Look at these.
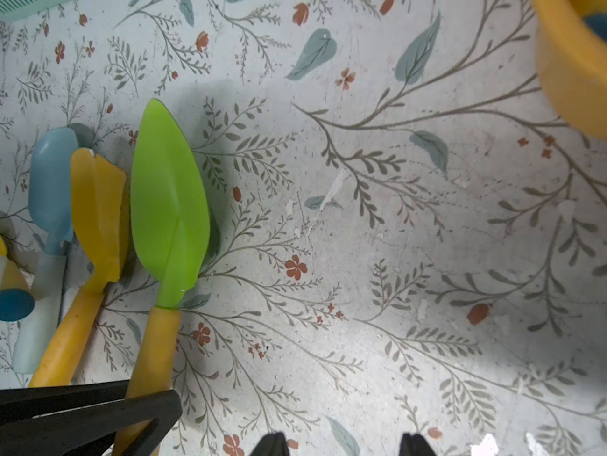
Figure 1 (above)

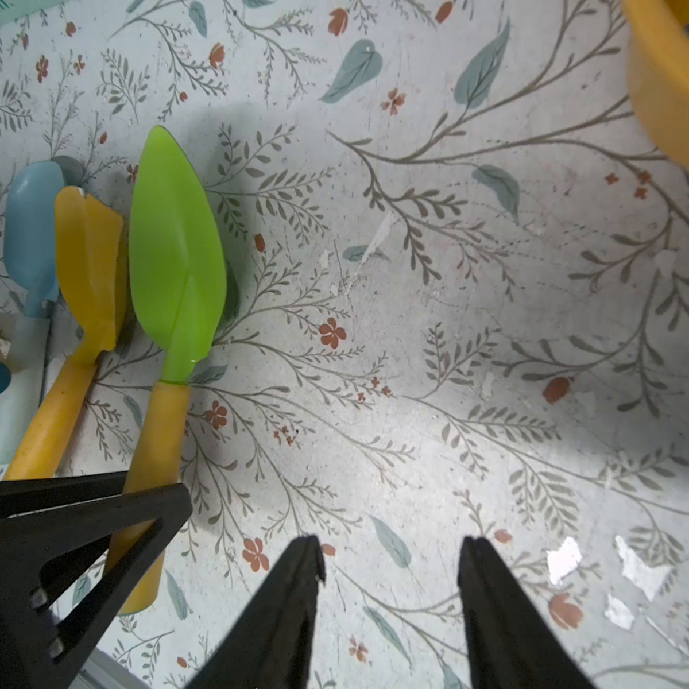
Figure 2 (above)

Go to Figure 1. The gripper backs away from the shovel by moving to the right.
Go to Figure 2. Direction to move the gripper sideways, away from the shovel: right.
